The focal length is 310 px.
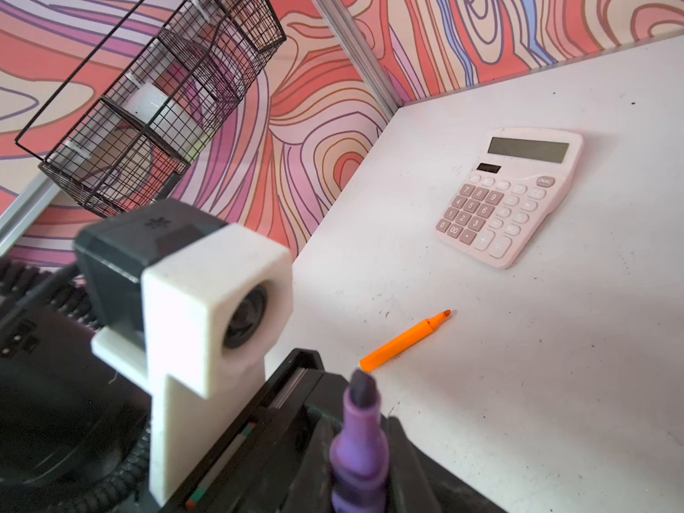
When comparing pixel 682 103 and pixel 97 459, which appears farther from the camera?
pixel 682 103

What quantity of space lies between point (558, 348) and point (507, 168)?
0.648 ft

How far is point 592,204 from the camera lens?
0.29m

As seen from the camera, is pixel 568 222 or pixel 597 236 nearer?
pixel 597 236

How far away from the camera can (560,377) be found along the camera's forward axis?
0.768 ft

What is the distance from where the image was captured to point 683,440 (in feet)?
0.58

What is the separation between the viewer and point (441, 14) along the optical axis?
0.53 meters

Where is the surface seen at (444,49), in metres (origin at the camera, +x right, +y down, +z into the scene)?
(0.192, -0.361, 0.569)

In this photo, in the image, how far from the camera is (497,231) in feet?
1.07

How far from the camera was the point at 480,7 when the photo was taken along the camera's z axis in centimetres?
47.6

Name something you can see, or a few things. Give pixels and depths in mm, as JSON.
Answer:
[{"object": "purple pen", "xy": [357, 432], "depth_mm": 64}, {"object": "uncapped orange pen", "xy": [403, 342], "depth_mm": 338}, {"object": "calculator", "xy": [511, 195], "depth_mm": 331}]

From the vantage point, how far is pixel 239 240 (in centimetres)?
8.6

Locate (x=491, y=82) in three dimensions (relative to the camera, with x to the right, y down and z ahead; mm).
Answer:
(264, -287, 534)

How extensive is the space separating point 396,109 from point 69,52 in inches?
23.70

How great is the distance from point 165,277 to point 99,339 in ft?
0.11

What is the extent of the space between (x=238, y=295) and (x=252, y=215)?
603 mm

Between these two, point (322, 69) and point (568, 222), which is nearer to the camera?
point (568, 222)

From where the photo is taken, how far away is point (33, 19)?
0.45m
